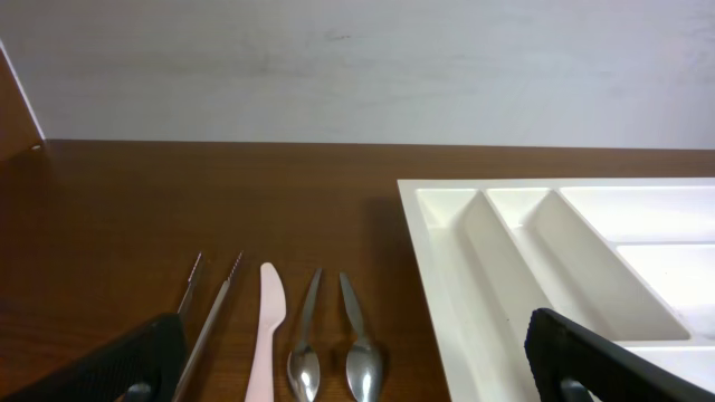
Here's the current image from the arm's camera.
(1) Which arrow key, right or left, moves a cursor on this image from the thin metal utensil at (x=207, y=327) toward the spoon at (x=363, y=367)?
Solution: right
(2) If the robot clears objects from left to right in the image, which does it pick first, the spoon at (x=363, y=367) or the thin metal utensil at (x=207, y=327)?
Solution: the thin metal utensil
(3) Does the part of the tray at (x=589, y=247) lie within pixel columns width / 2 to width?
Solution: yes
